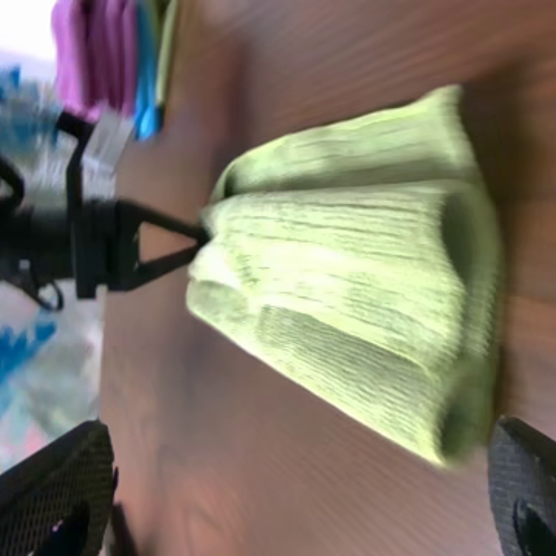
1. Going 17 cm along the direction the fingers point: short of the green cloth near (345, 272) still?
Nope
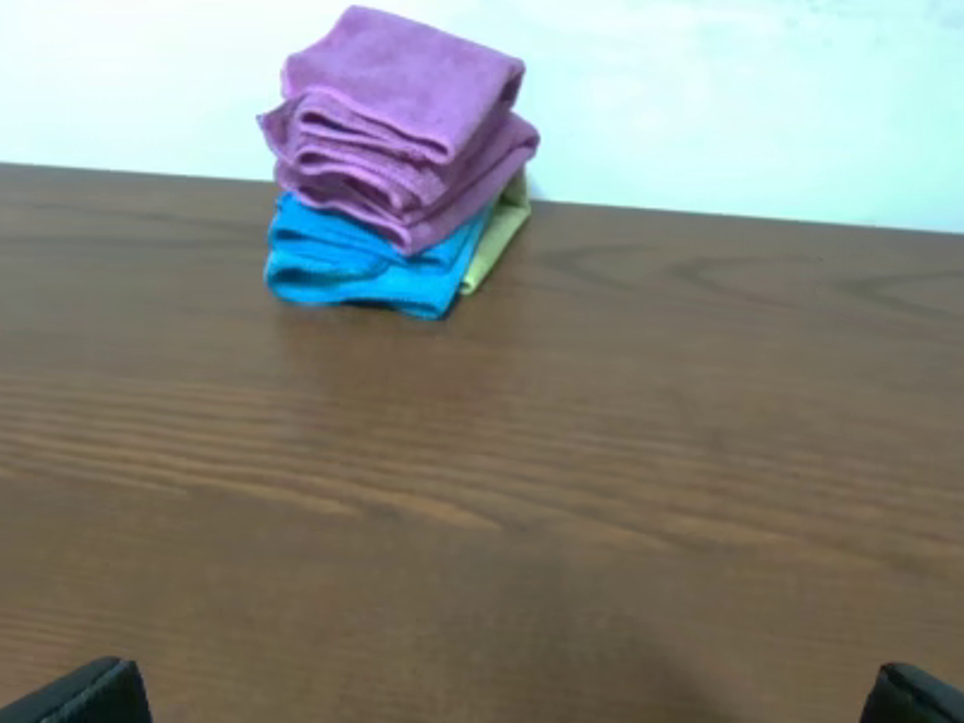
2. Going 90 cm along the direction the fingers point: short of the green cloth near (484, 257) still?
Nope
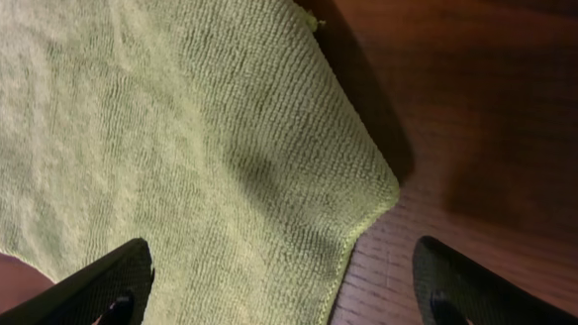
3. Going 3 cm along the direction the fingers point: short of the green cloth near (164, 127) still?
Yep
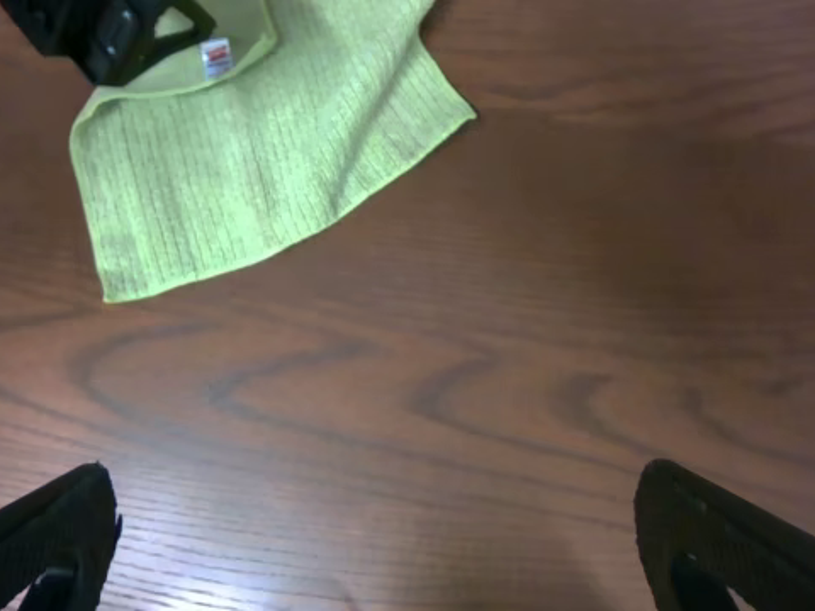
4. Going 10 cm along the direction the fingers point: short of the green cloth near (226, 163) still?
Yep
